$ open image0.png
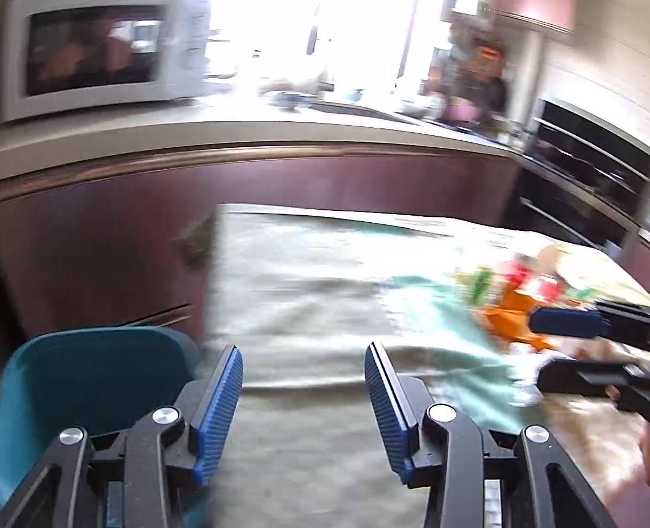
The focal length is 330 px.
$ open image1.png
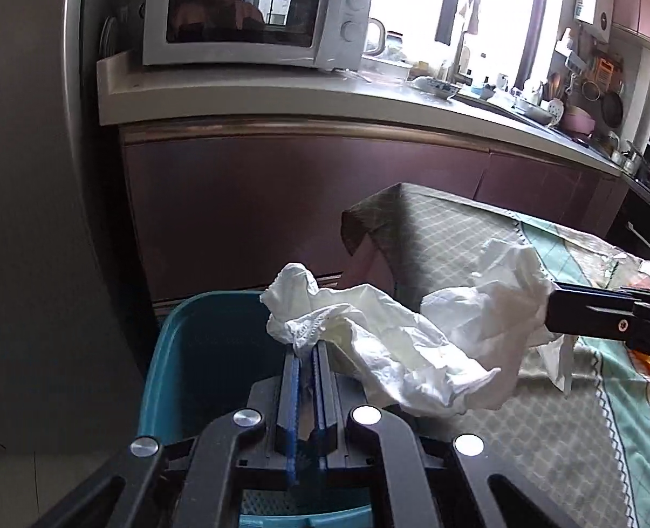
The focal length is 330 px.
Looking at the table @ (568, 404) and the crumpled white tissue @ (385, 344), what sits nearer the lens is the crumpled white tissue.
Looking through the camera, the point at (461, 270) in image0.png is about 391 mm away.
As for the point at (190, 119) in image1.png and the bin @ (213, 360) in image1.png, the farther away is the point at (190, 119) in image1.png.
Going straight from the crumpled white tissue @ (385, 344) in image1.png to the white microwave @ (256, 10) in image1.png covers 620 mm.
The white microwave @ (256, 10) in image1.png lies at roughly 466 mm from the camera.
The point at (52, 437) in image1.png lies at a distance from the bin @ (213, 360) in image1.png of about 630 mm.
